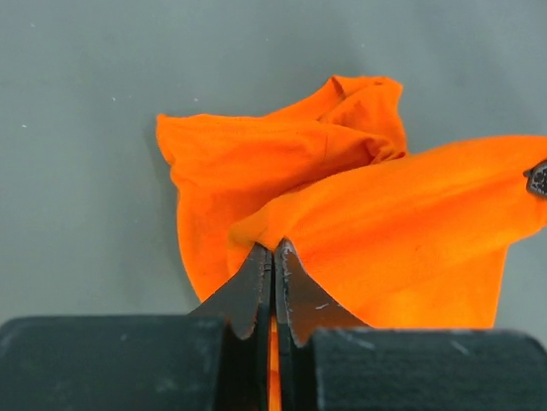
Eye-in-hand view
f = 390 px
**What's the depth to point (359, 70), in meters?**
Roughly 0.311 meters.

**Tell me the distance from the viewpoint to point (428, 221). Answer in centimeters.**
Roughly 15.7 centimeters.

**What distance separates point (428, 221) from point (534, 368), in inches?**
Roughly 5.2 inches.

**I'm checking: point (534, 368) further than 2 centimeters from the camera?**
Yes.

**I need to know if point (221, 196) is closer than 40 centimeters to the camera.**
Yes.

